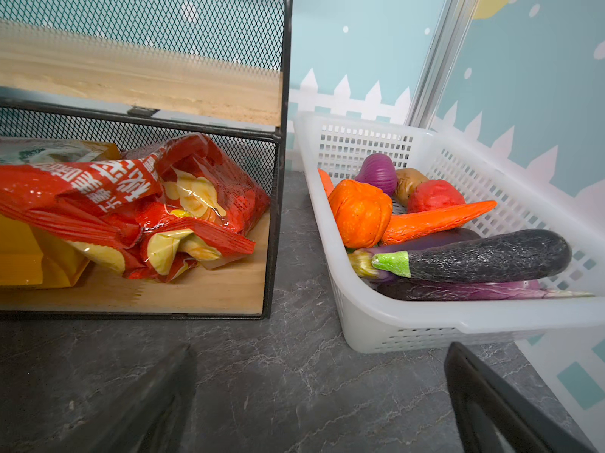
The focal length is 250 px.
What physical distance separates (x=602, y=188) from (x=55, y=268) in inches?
17.64

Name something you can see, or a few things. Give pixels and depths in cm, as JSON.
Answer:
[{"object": "white basket", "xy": [475, 325], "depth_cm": 12.7}]

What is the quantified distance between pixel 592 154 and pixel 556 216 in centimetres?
6.1

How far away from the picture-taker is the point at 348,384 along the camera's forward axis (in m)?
0.200

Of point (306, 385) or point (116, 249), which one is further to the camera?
point (306, 385)

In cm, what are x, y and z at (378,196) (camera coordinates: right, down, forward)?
(8.1, -3.0, 26.0)

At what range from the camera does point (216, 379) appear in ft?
0.635

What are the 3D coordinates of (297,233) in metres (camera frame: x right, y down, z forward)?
(-0.006, 0.008, 0.327)

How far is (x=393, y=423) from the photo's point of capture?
0.183 m

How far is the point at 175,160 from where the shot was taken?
0.213 m

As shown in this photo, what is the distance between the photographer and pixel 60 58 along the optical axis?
0.160m

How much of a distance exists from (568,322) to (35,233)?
1.044ft

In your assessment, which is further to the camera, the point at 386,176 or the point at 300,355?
the point at 386,176

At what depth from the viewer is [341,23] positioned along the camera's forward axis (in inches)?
15.00

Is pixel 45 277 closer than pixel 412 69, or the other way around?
pixel 45 277

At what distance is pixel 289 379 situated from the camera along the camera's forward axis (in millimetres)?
199

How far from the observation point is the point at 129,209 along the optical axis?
0.173 metres

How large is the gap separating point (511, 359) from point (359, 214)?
194 mm
